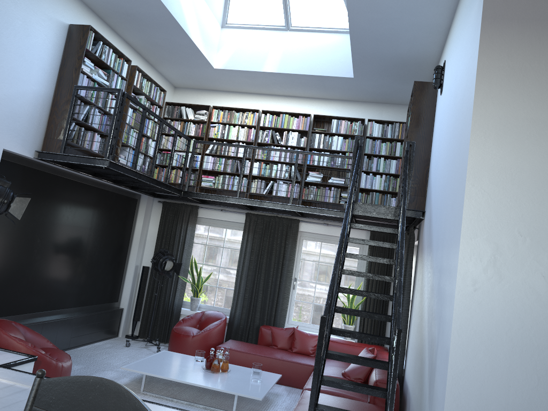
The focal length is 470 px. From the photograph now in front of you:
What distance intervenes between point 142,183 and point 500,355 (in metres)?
5.43

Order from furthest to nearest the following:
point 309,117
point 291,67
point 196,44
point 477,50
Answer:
point 309,117, point 291,67, point 196,44, point 477,50

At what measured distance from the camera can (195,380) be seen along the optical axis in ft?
17.4

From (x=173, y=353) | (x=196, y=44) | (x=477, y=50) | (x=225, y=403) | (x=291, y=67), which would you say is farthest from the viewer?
(x=291, y=67)

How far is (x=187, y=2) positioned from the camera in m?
6.38

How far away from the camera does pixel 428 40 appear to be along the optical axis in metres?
5.67

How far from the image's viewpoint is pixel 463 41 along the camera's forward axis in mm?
4054

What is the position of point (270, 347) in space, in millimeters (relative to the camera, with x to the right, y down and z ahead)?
(-52, 2414, 7105)

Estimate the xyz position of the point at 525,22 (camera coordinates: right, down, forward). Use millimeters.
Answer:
(1707, -1112, 3221)

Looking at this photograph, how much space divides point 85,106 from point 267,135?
3.08 meters

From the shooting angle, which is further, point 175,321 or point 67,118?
point 175,321

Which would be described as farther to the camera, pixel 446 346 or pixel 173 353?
pixel 173 353

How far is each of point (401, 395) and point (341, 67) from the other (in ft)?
15.1

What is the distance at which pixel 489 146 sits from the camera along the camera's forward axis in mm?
3130

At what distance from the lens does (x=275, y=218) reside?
795 centimetres

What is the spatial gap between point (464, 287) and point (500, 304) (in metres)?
0.23

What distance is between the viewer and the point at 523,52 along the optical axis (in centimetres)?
319

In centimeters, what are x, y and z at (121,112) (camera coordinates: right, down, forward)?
(-177, -86, 551)

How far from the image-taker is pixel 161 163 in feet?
27.4

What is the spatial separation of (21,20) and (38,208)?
7.25ft

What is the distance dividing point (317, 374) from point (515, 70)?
2.56m

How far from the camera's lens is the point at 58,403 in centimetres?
94

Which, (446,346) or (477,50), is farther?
(477,50)
